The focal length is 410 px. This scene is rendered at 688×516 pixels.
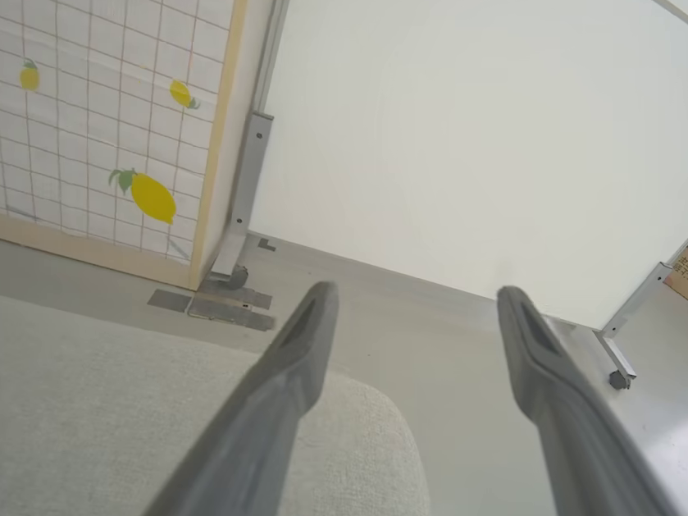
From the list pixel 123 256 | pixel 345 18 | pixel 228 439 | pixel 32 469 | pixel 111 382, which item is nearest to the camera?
pixel 228 439

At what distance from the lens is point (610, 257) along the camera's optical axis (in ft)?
3.349

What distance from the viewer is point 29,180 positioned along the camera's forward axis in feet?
2.645

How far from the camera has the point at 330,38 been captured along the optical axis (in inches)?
31.20

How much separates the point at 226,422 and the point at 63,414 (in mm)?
295

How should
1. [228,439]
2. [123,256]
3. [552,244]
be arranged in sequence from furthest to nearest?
[552,244] → [123,256] → [228,439]

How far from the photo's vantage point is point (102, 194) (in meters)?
0.811

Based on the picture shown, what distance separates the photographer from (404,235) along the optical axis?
102.7 cm

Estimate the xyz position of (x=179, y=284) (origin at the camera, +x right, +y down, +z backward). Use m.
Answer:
(-0.345, 0.056, -0.920)

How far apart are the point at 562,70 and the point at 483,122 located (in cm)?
18.9

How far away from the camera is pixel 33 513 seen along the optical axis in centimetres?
24.5

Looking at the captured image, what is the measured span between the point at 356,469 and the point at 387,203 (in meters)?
0.722

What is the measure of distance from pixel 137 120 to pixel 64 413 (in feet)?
1.867

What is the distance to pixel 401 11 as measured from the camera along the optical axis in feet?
2.483

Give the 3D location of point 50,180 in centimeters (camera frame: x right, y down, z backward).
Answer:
(-53.0, -14.1, -80.3)

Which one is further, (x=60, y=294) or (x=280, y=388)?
(x=60, y=294)

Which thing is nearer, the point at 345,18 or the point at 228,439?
the point at 228,439

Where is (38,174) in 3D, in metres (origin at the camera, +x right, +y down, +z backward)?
(-0.547, -0.151, -0.797)

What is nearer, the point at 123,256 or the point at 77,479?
the point at 77,479

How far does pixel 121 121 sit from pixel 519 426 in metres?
1.006

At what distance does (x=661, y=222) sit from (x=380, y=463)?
103.6 centimetres

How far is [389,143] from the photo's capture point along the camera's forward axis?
89.9 centimetres

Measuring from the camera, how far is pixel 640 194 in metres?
0.919
